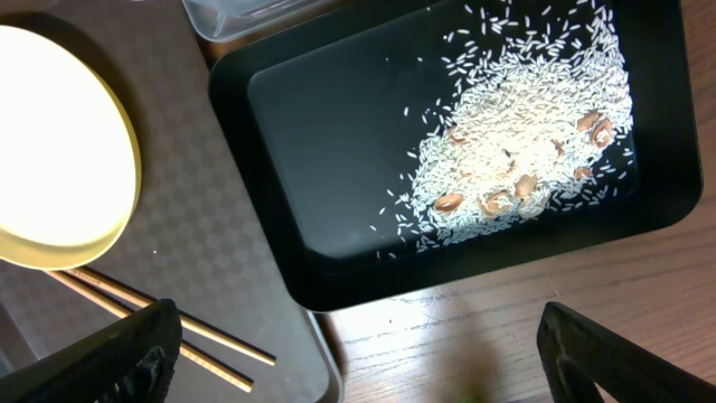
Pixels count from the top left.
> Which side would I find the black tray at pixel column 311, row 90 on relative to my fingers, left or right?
From the hand's current position, the black tray at pixel column 311, row 90 is to the left.
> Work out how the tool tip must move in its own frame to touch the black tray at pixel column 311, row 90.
In the end effector's frame, the offset from the fingertips to the black tray at pixel column 311, row 90 is 3.2 cm left, 3.5 cm up and 19.7 cm forward.
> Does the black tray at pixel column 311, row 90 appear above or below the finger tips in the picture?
The black tray at pixel column 311, row 90 appears above the finger tips in the picture.
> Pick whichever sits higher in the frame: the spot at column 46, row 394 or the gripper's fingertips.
The gripper's fingertips are higher in the frame.
